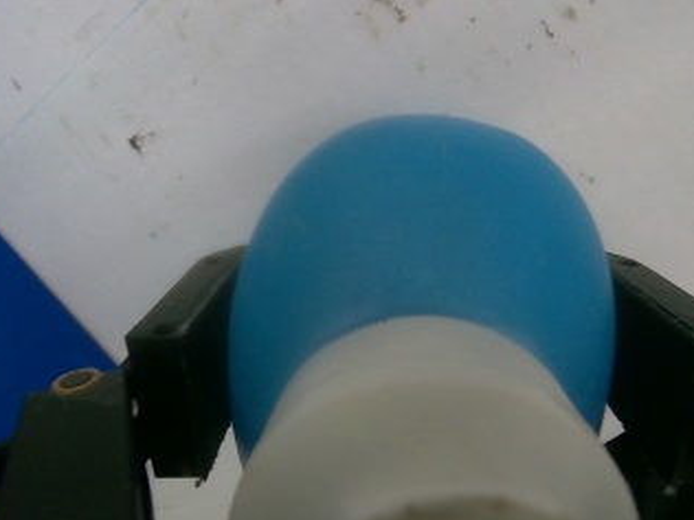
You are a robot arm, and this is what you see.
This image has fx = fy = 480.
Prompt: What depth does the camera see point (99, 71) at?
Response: About 214 mm

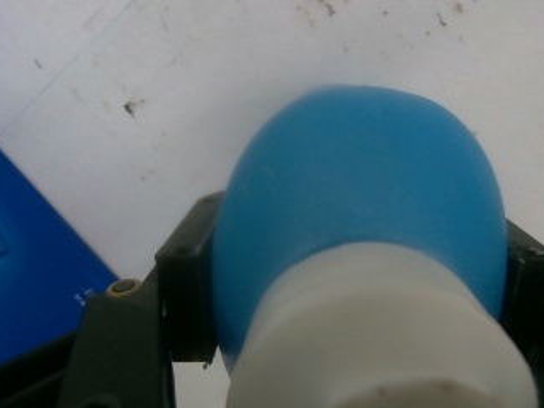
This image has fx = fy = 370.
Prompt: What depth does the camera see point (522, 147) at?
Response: About 207 mm

